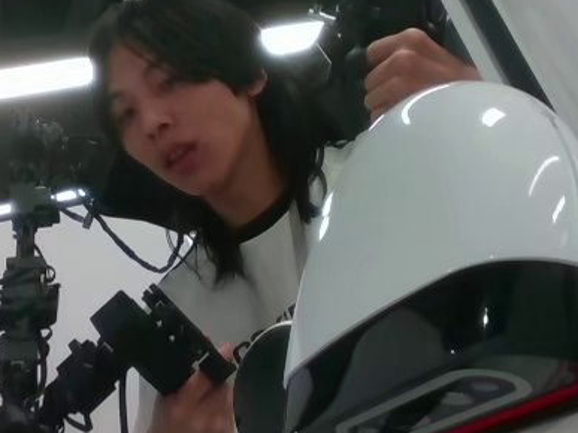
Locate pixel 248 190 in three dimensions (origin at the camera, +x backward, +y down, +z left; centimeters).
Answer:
(-99.8, -2.9, 4.4)

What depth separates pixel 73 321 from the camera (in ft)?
4.775

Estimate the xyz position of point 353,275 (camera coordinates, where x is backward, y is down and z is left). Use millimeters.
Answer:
(-315, 20, -22)

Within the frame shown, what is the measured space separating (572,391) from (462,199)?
0.202 ft

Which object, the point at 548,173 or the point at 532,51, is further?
the point at 532,51

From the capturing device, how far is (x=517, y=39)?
50.6 centimetres

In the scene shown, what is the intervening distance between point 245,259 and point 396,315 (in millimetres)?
772

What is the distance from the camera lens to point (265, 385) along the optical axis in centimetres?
55.6

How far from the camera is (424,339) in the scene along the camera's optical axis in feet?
0.888

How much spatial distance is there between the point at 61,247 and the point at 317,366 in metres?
1.262

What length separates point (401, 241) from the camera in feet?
0.959

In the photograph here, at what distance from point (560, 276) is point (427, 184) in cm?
5.8

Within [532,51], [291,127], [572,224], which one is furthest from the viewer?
[291,127]

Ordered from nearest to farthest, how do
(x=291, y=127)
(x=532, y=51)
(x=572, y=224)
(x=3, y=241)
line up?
(x=572, y=224) → (x=532, y=51) → (x=291, y=127) → (x=3, y=241)

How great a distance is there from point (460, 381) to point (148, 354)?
0.503 metres

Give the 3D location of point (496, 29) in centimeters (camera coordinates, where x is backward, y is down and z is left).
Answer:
(-50.7, -10.3, -11.3)

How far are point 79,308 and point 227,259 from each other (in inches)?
19.44

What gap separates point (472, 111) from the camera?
299 mm

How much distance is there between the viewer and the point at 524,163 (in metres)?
0.274

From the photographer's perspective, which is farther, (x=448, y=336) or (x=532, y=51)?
(x=532, y=51)

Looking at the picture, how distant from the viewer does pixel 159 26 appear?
2.938 ft

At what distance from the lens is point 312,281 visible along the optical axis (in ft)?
1.162

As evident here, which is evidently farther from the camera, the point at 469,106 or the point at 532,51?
the point at 532,51
